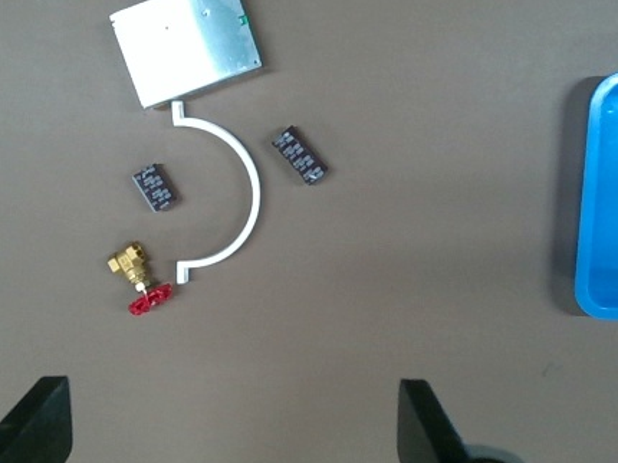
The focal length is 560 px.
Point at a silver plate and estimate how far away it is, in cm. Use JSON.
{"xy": [186, 40], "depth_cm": 56.2}
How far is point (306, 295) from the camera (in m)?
0.633
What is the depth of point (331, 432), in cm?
65.6
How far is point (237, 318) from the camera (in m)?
0.639
